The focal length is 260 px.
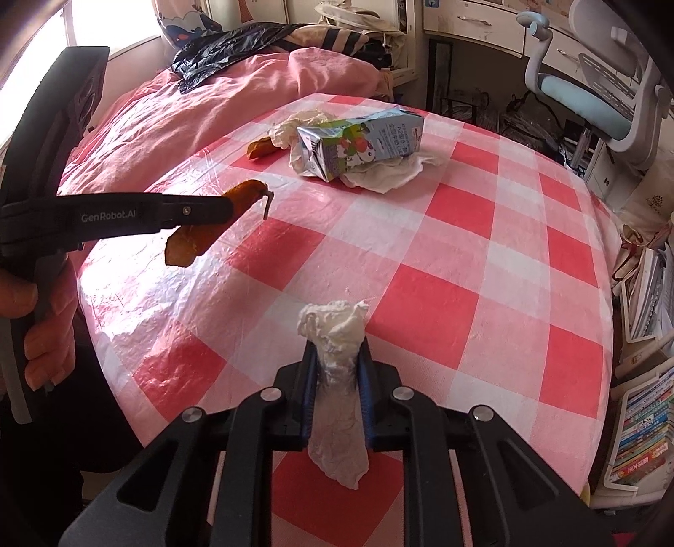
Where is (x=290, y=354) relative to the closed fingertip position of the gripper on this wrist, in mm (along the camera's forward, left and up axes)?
(6, 26, -3)

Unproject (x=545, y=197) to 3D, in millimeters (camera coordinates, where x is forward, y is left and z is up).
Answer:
(197, -220, 90)

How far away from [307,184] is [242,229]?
7.4cm

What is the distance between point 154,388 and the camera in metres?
0.12

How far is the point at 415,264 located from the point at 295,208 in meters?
0.11

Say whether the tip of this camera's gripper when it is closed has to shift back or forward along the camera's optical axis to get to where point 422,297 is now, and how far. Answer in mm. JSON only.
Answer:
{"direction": "forward", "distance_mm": 20}

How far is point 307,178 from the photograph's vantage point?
0.755ft

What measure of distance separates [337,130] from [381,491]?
0.26 m

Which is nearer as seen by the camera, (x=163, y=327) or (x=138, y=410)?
(x=138, y=410)

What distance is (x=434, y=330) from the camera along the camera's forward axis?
137mm

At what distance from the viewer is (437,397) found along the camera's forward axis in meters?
0.11

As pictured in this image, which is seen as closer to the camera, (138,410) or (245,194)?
(138,410)

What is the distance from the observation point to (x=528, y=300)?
139mm

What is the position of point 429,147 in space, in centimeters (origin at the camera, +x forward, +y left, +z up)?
(25.4, -10.5, 15.5)

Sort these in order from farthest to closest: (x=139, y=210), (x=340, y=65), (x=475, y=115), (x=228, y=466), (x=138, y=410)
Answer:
(x=475, y=115), (x=340, y=65), (x=138, y=410), (x=139, y=210), (x=228, y=466)

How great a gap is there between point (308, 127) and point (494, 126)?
1.27m

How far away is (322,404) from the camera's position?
0.10 meters

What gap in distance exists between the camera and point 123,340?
5.56 inches

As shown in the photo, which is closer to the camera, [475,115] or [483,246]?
[483,246]

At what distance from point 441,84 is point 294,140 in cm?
133.8

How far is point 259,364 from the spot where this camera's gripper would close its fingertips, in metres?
0.04

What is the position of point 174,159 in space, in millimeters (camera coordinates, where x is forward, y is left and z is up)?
(285, 232, 176)

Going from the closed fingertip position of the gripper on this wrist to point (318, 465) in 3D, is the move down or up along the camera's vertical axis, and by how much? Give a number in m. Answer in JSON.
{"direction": "down", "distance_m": 0.049}

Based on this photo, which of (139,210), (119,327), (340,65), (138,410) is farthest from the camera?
(340,65)

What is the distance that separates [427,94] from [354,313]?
1302 millimetres

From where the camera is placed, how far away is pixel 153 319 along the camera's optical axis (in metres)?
0.15

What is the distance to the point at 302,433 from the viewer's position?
0.215 ft
